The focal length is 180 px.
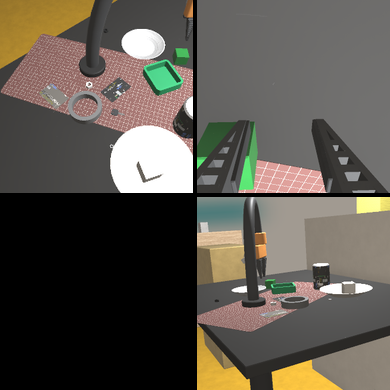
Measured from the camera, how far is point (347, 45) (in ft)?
0.42

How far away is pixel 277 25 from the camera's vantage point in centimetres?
11.6

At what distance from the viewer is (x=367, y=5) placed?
0.375 feet

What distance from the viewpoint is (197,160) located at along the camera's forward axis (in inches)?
4.68

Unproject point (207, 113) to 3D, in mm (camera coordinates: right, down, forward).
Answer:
(-74, 14, 147)

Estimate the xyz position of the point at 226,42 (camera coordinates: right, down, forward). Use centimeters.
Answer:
(-4.6, -3.7, 11.8)

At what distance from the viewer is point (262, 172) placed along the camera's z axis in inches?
7.59

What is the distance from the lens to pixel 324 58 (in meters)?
0.13

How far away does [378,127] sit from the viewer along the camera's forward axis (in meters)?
0.17

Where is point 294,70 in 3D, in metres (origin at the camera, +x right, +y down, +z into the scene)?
(0.001, -0.020, 0.133)

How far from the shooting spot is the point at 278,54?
0.413 ft

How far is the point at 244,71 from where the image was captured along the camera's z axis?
13.0cm
